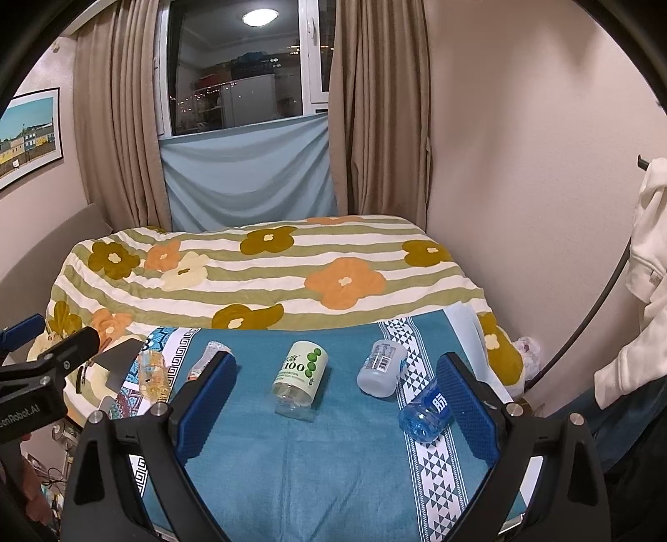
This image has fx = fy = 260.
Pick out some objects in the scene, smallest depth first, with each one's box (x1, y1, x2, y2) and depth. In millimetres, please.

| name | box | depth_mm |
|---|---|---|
| light blue cloth | [148, 311, 487, 542] | 267 |
| blue plastic bottle | [399, 379, 452, 444] | 272 |
| clear plastic bottle | [138, 350, 171, 404] | 322 |
| clear plastic bottle | [272, 341, 328, 420] | 327 |
| clear plastic bottle | [357, 340, 408, 398] | 336 |
| floral striped bedspread | [29, 216, 521, 423] | 948 |
| brown curtain | [329, 0, 431, 228] | 1132 |
| light blue cloth | [159, 113, 338, 233] | 1414 |

